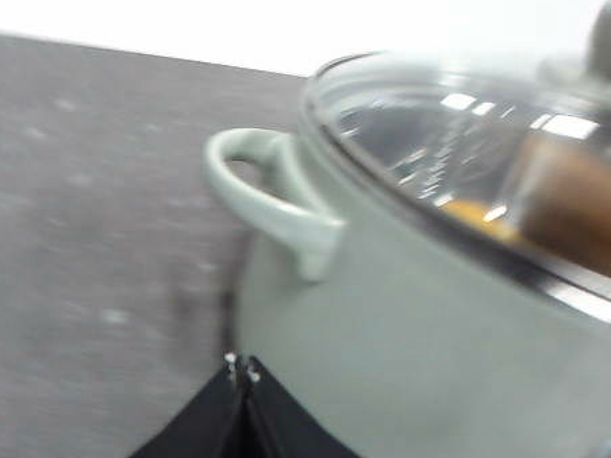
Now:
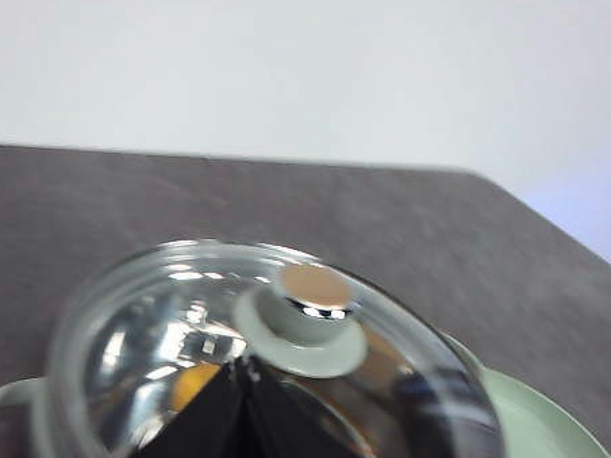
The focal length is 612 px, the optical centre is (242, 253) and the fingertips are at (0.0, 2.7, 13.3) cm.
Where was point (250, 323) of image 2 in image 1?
[568, 74]
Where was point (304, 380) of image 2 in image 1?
out of view
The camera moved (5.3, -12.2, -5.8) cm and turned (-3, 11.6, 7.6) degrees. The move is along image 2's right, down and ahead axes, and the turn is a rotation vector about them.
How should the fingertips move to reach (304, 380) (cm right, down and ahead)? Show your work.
In image 1: out of view, so can't triangulate
Depth by eye ≈ 28.8 cm
Right of the camera = (x - centre x) × depth / focal length = (304 - 242) × 28.8 / 612 = 2.9 cm
Down from the camera = (y - centre y) × depth / focal length = (380 - 253) × 28.8 / 612 = 6.0 cm
Offset = (right, down, depth) - fingertips = (2.9, 6.0, 28.8) - (0.0, 2.7, 13.3) = (2.9, 3.3, 15.5) cm
Would closing now pinch that exact spot? no
